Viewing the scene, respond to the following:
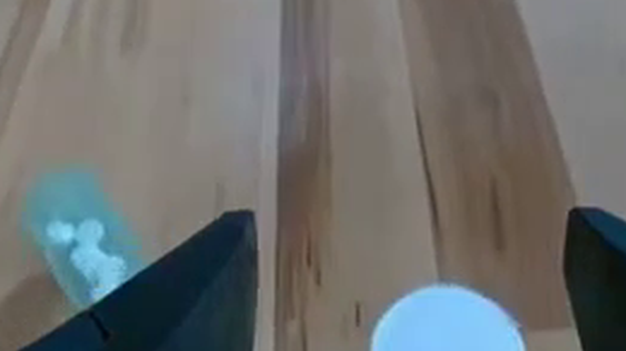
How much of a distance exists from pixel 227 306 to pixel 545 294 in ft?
0.457

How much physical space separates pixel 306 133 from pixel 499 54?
0.075 meters

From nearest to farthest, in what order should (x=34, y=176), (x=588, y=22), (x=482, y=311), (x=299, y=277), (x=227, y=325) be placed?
(x=227, y=325), (x=482, y=311), (x=299, y=277), (x=34, y=176), (x=588, y=22)

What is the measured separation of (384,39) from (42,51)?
0.396 ft

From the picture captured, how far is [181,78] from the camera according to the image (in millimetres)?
264

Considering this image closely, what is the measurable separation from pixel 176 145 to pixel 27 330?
70 millimetres

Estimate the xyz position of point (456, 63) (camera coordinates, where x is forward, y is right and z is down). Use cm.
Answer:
(26.3, 4.9, -3.8)

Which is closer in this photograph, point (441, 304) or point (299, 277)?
point (441, 304)

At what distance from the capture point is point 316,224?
0.224 meters

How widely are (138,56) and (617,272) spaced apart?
213 mm

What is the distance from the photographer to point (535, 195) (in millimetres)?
227

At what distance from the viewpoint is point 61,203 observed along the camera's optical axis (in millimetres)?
224

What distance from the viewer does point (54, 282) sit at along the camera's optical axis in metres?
0.215

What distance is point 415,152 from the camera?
0.239 meters

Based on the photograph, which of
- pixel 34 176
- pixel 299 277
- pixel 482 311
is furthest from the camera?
pixel 34 176

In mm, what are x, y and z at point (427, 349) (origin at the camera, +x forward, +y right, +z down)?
(132, 19, 29)

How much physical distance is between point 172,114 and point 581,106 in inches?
5.22

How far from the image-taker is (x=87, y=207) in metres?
0.220

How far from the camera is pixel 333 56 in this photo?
26.8 cm

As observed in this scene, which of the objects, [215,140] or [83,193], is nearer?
[83,193]

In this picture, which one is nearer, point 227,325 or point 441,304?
point 227,325

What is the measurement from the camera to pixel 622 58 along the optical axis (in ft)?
0.857

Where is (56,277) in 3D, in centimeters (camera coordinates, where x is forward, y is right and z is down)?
(21.4, -6.8, 2.7)
